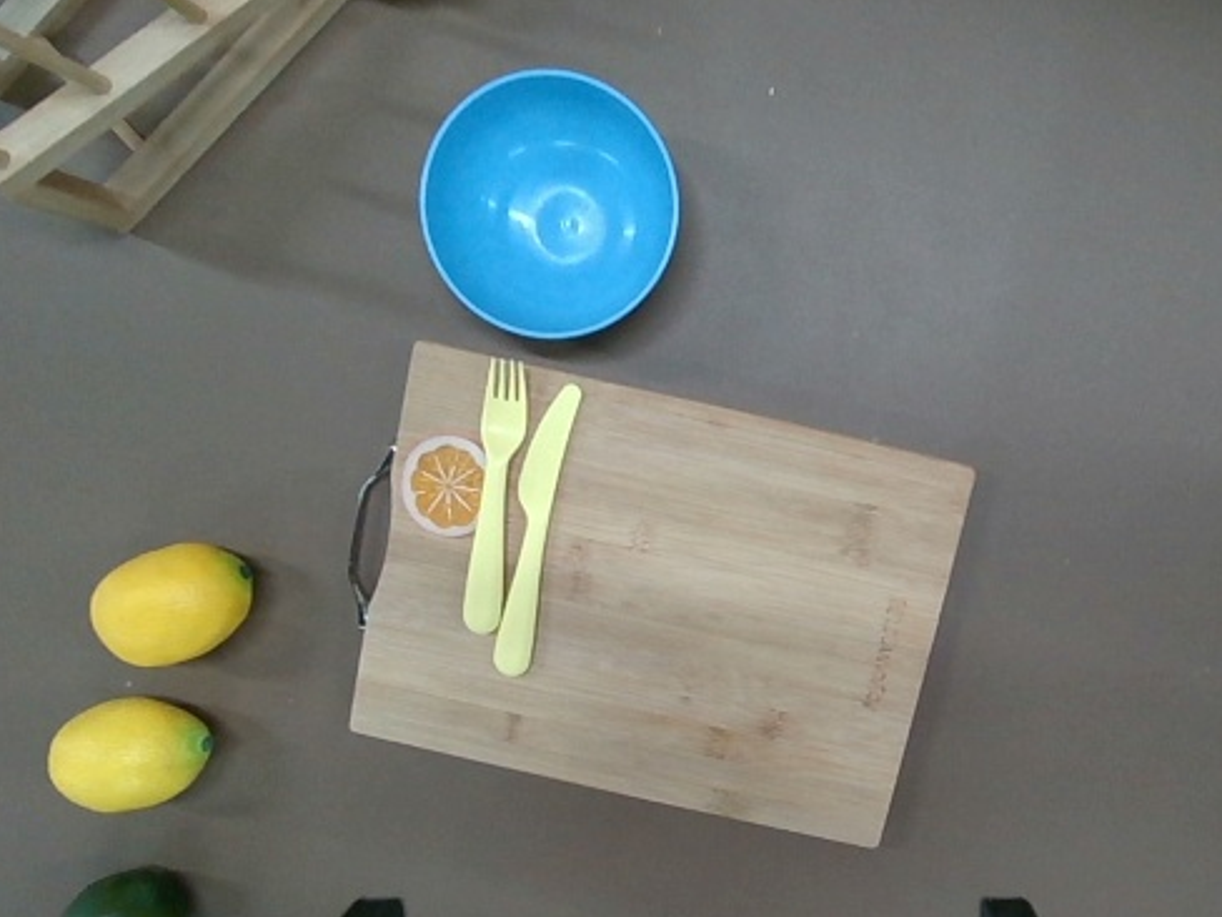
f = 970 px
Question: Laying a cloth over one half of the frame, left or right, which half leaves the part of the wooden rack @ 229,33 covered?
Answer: left

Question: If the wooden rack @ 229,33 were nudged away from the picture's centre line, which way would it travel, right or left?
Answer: left

